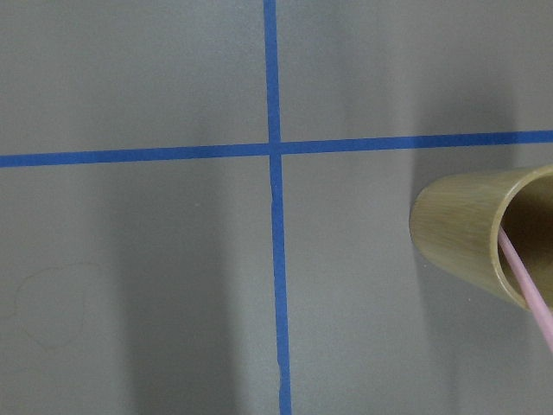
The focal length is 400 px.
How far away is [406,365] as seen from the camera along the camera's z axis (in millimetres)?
336

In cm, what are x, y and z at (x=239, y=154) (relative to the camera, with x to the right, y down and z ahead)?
(-3.1, -4.3, 33.3)

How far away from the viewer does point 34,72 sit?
1.092ft

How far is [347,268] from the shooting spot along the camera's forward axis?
33.4 centimetres

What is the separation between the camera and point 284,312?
1.104 feet

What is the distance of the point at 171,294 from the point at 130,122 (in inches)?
5.84

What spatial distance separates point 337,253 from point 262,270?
0.212 ft

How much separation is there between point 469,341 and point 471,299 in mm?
35

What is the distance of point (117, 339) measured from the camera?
0.340 m

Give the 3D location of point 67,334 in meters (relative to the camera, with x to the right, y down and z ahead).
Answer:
(-0.179, 0.109, 0.341)

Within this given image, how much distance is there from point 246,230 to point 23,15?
25.9cm

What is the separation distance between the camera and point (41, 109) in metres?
0.334

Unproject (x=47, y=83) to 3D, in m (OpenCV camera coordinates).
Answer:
(-0.193, -0.103, 0.333)

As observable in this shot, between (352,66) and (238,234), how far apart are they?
0.168 metres

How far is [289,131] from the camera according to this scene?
0.331 m

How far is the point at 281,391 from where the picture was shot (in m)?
0.339

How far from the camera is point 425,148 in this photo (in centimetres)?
32.9

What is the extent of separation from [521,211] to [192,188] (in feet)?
0.845
